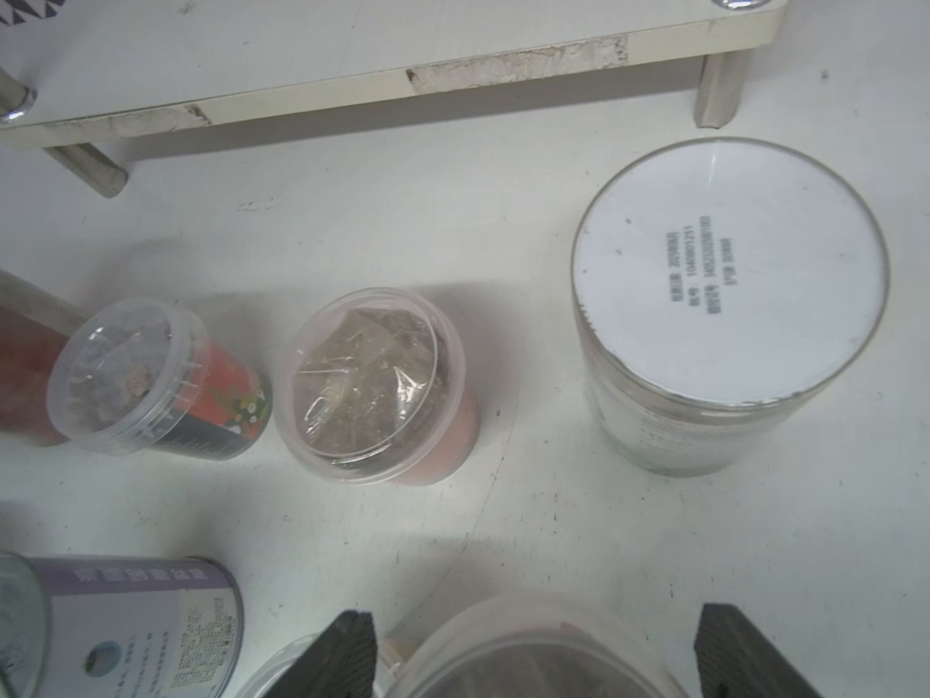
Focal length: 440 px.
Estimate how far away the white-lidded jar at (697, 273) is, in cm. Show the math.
True size ≈ 8.1 cm
Edge pixels: (616, 176), (805, 401)
Apparent size = √((805 - 616)² + (401 - 176)²) = 294 px
Distance = focal length · true size / apparent size = 440 · 8.1 / 294 = 12.1 cm
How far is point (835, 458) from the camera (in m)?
0.192
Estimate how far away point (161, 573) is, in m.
0.188
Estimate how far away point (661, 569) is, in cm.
18.9
